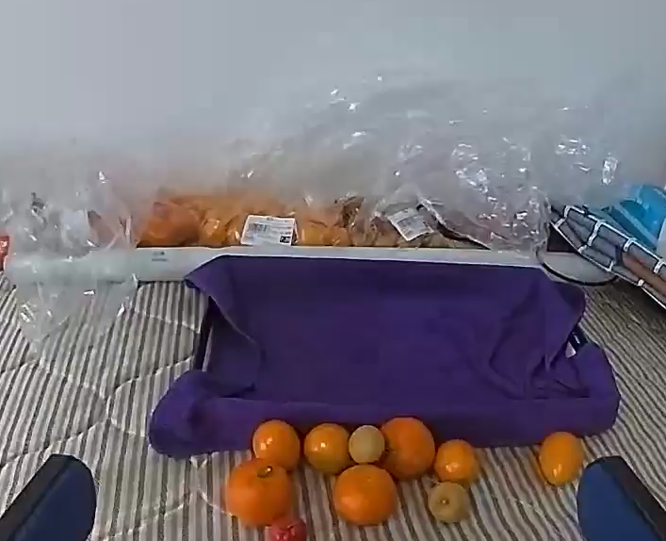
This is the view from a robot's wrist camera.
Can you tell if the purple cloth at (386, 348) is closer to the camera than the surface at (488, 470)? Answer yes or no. No
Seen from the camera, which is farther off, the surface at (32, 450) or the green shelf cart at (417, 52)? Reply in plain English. This photo doesn't show any green shelf cart.
